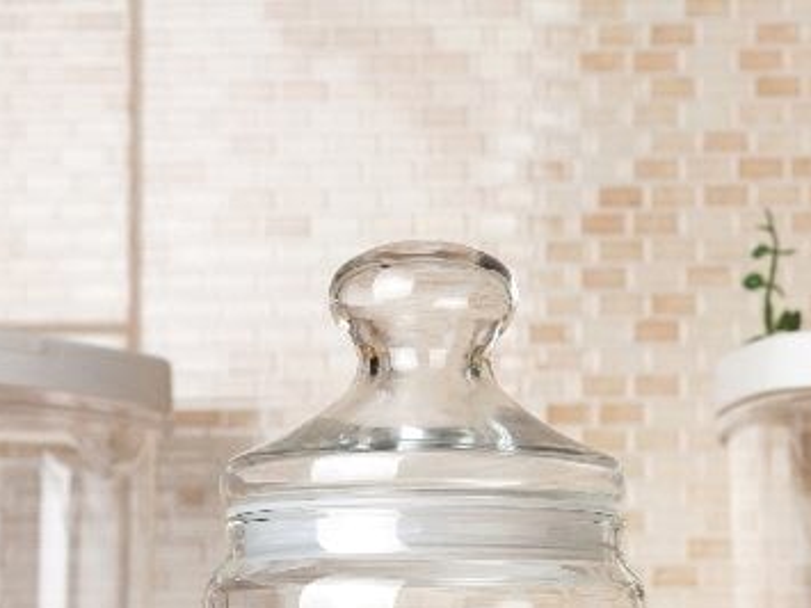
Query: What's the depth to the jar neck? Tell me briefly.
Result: The depth is 807 mm.
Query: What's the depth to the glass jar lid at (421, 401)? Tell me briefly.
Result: The depth is 823 mm.
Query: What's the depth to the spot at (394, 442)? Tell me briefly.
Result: The depth is 806 mm.
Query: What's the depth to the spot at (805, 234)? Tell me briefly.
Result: The depth is 1054 mm.
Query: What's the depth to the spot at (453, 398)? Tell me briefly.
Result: The depth is 824 mm.
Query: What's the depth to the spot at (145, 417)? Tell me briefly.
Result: The depth is 957 mm.
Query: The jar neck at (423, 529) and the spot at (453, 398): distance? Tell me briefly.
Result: 37 mm
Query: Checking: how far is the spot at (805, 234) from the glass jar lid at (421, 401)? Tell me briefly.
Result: approx 264 mm
